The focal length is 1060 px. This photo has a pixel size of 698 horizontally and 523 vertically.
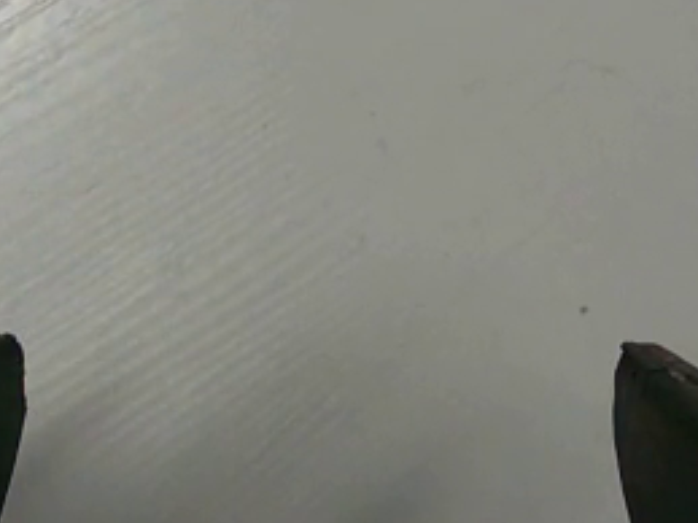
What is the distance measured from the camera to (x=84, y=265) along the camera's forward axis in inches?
9.27

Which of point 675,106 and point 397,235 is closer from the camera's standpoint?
point 397,235

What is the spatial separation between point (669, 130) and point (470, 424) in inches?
3.83

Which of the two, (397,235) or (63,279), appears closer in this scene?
(63,279)

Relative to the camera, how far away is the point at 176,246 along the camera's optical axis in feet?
0.795

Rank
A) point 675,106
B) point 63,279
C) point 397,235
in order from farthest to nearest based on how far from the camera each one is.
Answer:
point 675,106 > point 397,235 > point 63,279

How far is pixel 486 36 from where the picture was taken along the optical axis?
269 millimetres

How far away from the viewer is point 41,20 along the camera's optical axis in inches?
9.18

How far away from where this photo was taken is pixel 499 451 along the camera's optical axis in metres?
0.268

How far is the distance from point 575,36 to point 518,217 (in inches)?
2.00

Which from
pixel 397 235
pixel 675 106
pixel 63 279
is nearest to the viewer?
pixel 63 279

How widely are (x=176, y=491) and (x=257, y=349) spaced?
37mm

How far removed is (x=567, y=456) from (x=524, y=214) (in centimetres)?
6.4

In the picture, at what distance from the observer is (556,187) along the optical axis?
0.275 meters

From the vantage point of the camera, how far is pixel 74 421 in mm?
234

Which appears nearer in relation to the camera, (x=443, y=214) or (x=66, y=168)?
(x=66, y=168)

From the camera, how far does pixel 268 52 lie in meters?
0.250

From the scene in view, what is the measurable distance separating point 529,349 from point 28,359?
0.403ft

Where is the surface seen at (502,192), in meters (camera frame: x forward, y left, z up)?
(0.270, -0.039, 0.018)

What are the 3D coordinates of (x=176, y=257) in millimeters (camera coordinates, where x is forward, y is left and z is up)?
(242, 39, 1)

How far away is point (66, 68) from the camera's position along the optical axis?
0.235 metres

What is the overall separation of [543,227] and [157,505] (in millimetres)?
118

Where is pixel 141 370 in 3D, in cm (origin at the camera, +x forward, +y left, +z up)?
(23.9, 4.7, -2.5)
